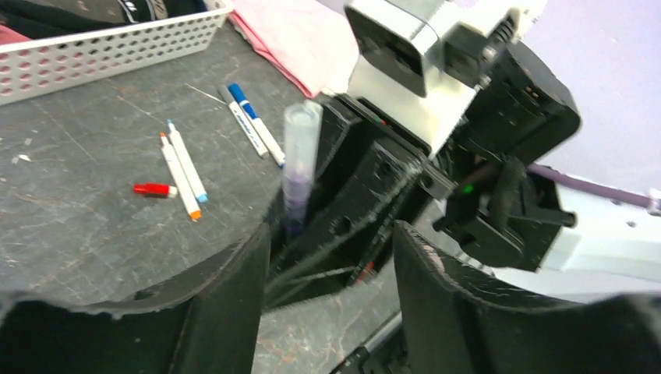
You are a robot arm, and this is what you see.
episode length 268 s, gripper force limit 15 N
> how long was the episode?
268 s
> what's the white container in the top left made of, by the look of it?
plastic
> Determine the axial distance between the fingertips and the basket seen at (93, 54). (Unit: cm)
23.9
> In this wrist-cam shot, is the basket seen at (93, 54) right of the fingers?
no
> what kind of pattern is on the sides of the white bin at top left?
rows of small holes
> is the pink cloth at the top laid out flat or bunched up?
loosely bunched up
